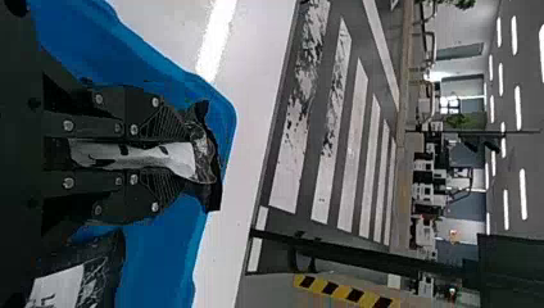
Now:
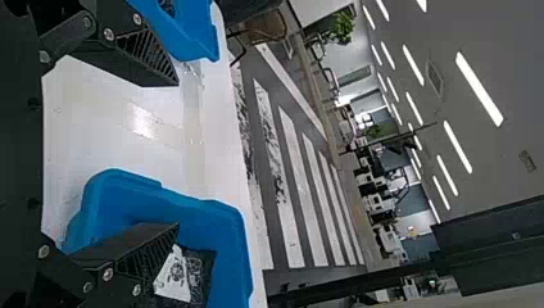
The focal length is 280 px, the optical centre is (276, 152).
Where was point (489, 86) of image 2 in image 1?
out of view
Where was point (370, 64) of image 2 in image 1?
[485, 42]
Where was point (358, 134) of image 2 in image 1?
[436, 117]
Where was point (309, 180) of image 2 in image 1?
[363, 146]
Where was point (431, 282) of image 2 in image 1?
[451, 290]
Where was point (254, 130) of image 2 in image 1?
[323, 72]
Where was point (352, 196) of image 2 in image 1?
[402, 178]
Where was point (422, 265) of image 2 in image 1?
[450, 268]
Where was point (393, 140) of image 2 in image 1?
[474, 135]
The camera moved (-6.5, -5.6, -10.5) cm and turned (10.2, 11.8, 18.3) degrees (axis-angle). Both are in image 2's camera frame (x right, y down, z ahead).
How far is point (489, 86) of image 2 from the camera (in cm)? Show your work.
In image 1: out of view, so can't triangulate
Estimated depth ≈ 372.3 cm
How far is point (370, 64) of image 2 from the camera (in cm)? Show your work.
In image 1: (485, 42)
Lens distortion: small
Without the rotation = (485, 42) rotated by (-10.2, -11.8, -18.3) degrees = (368, 63)
Parallax in x = 368 − 370 = -2 px, too small to triangulate
Estimated depth ≈ 721.0 cm
